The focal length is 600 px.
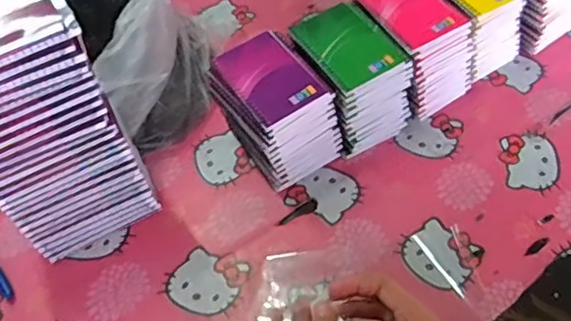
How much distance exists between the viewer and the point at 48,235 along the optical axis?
0.708 meters

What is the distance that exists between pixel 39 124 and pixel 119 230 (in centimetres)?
19.3

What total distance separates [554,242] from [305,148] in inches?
12.04

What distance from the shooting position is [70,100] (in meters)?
0.598

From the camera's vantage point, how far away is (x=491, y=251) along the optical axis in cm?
65.9

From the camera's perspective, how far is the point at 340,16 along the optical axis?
0.717m

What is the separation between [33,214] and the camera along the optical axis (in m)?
0.677

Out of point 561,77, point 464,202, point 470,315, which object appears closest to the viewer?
point 470,315

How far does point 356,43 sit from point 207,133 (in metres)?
0.247

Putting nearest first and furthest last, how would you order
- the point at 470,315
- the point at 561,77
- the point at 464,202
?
the point at 470,315 → the point at 464,202 → the point at 561,77

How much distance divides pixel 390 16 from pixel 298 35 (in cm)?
11.6

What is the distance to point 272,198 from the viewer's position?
2.446ft

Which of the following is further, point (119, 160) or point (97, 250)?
point (97, 250)

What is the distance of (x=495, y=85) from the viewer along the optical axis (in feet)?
2.598

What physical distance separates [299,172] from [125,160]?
195 mm

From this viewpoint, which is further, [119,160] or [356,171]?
[356,171]

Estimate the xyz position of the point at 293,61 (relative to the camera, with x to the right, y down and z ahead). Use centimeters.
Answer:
(1.1, -11.6, 69.2)

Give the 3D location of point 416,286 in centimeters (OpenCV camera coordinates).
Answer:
(14.5, 13.7, 65.3)

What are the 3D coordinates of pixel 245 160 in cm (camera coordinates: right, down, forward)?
(-4.7, -0.1, 78.3)

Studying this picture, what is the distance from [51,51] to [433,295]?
0.443 meters

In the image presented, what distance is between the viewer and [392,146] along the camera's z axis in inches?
29.82

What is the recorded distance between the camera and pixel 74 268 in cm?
73.4

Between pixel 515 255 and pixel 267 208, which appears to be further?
pixel 267 208
